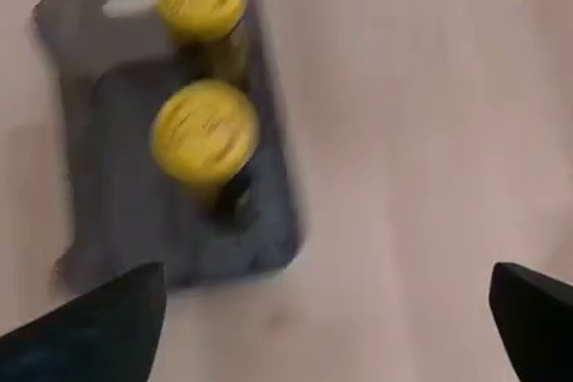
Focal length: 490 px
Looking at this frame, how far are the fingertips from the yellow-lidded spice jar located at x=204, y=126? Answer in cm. 15.2 cm
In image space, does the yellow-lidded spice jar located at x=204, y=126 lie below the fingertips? no
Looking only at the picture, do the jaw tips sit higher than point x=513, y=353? yes
